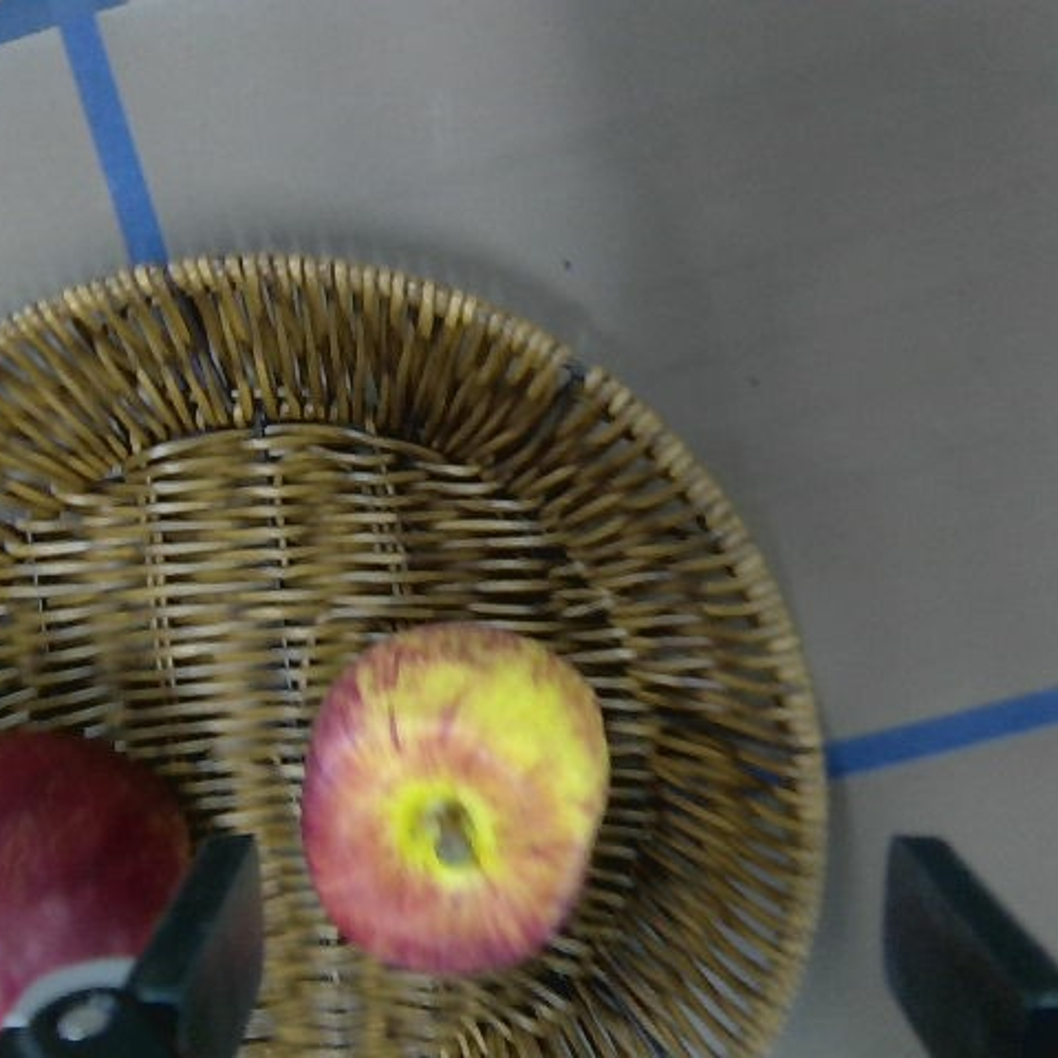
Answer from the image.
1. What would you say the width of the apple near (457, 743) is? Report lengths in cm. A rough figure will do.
7 cm.
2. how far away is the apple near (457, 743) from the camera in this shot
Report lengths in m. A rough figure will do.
0.22 m.
